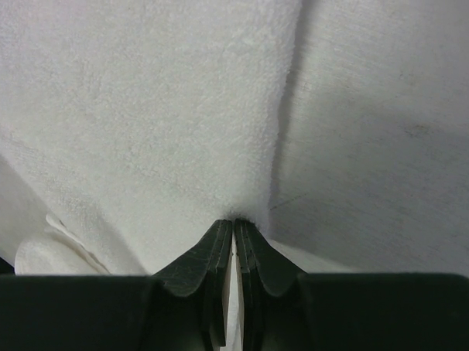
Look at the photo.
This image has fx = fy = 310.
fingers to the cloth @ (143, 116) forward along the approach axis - 0.03 metres
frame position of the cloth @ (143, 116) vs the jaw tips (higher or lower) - higher
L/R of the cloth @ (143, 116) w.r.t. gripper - left
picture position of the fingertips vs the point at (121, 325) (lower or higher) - higher
